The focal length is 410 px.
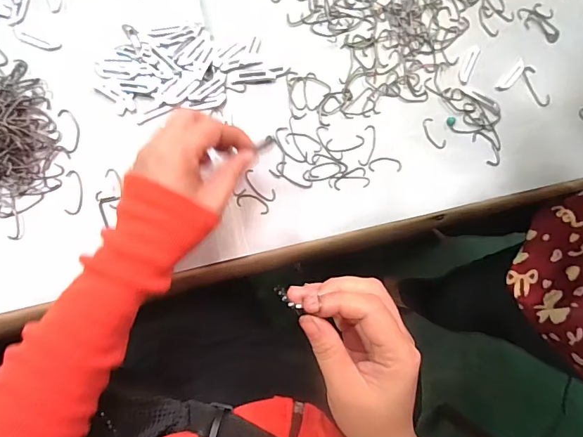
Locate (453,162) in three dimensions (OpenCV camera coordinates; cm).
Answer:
(15.8, -5.4, 40.3)

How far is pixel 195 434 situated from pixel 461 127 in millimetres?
363

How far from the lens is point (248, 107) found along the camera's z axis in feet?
1.247

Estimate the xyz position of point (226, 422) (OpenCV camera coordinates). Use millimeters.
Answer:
(-51, 158, 315)

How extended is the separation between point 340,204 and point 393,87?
0.418 ft

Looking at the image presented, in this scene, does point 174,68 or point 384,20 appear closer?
point 174,68

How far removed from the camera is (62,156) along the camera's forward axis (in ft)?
1.160

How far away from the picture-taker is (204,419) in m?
0.315

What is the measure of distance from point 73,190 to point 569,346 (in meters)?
0.483

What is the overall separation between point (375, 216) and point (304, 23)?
0.649ft

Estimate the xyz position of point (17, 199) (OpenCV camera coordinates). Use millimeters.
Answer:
(-236, -16, 346)

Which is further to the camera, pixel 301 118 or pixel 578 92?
pixel 578 92

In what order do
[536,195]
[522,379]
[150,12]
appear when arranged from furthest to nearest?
[522,379]
[536,195]
[150,12]

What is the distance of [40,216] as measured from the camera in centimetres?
34.8

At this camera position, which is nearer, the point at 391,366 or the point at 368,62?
the point at 391,366

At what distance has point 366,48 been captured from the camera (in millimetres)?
400

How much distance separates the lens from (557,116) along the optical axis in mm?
422

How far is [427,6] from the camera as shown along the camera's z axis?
0.411 m

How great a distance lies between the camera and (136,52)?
1.194ft

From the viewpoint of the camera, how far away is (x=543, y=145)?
0.415m

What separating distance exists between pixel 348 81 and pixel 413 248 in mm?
903

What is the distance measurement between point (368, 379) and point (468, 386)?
3.677ft

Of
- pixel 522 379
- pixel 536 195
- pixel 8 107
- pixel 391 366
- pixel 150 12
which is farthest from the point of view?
pixel 522 379
